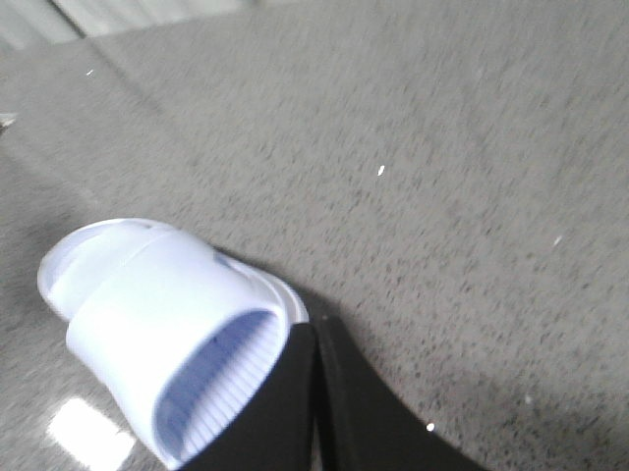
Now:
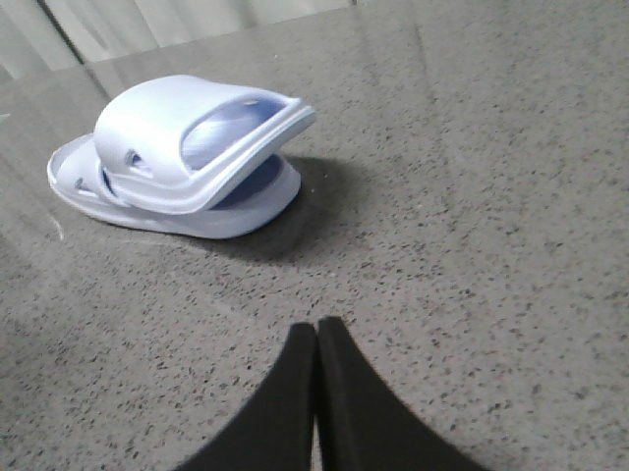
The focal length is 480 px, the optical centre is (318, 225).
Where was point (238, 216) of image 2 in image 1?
hidden
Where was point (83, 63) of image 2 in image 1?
[84, 36]
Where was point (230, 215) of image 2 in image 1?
hidden
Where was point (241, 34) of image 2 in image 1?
[244, 19]
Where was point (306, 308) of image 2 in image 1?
out of view
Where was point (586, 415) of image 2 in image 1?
out of view
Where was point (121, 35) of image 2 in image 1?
[115, 11]
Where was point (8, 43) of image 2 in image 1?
[4, 15]
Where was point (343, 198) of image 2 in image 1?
hidden
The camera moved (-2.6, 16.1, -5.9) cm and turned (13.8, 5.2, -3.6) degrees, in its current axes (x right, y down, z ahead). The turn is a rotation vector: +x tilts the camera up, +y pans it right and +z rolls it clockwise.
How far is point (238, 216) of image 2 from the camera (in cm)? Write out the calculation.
In image 1: hidden, so can't triangulate
Depth by eye ≈ 29.6 cm
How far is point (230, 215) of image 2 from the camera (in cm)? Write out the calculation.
In image 1: hidden, so can't triangulate
Depth by eye ≈ 29.7 cm
